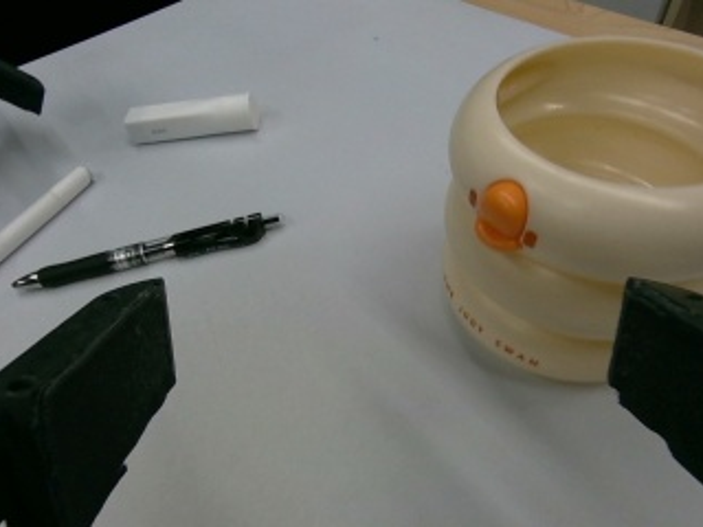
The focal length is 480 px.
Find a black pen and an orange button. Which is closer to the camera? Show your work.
Black pen: at (236, 233), depth ~ 25.5 cm
Orange button: at (504, 200), depth ~ 13.4 cm
Depths: 13.4 < 25.5
Closer to the camera: orange button
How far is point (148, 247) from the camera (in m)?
0.256
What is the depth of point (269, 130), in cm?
32.6
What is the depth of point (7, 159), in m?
0.339
